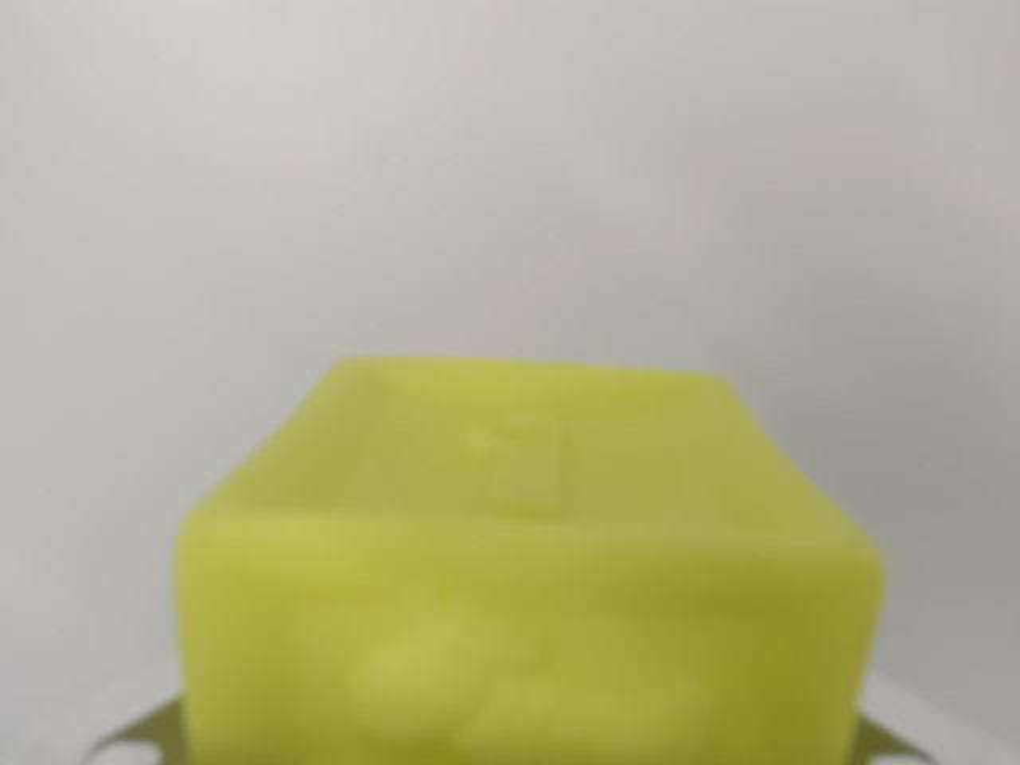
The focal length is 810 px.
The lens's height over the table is 35.4 centimetres.
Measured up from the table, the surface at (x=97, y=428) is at 0.0 centimetres.
